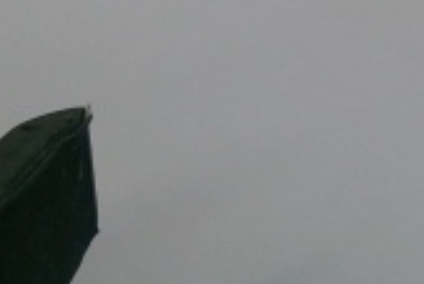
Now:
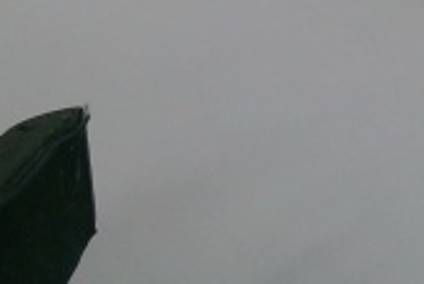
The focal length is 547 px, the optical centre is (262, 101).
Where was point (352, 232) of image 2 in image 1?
[386, 236]
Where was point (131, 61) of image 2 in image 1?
[169, 62]
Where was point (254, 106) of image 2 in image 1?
[289, 111]
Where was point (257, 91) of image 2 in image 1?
[292, 96]
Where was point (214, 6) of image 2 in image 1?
[249, 12]
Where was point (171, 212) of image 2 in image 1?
[209, 210]
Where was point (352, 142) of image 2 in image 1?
[386, 148]
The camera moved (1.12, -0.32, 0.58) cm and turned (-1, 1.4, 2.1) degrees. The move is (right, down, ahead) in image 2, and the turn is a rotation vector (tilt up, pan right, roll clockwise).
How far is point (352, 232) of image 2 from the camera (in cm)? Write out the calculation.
In image 1: (386, 236)
Lens distortion: small
With the camera's turn undone = (386, 236) rotated by (1, -1.4, -2.1) degrees = (376, 221)
Parallax in x = 376 - 352 = 24 px
Pixels from centre = 376 - 262 = 114 px
Depth = (focal length · move right - pixels from centre · move ahead) / parallax = (547 · 1.12 - 114 · 0.58) / 24 = (612.64 - 66.12) / 24 = 546.52 / 24 = 22.8 cm
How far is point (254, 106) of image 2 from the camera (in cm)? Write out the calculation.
In image 1: (289, 111)
Lens distortion: small
With the camera's turn undone = (289, 111) rotated by (1, -1.4, -2.1) degrees = (276, 101)
Parallax in x = 276 - 254 = 22 px
Pixels from centre = 276 - 262 = 14 px
Depth = (focal length · move right - pixels from centre · move ahead) / parallax = (547 · 1.12 - 14 · 0.58) / 22 = (612.64 - 8.12) / 22 = 604.52 / 22 = 27.5 cm
